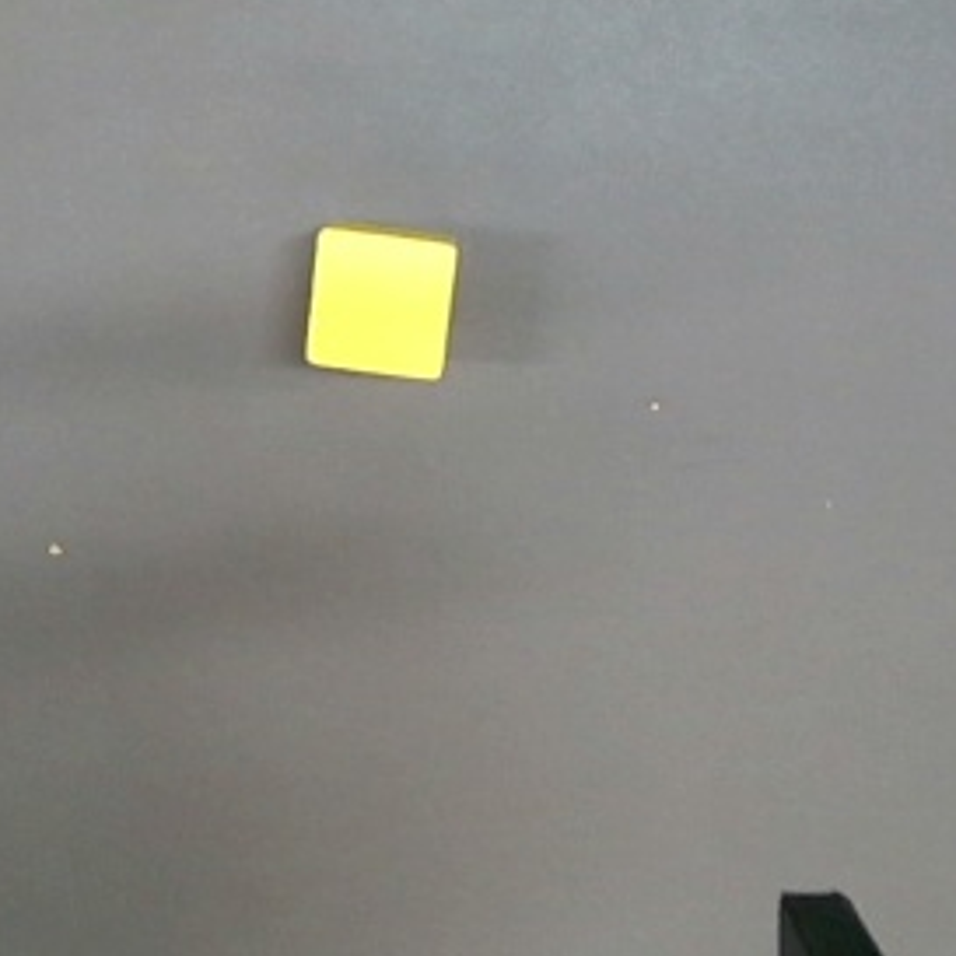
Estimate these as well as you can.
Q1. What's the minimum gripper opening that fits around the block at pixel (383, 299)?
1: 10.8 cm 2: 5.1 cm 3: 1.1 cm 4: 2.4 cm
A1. 2

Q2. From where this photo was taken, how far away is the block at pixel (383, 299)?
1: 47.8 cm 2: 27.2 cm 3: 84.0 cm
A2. 1

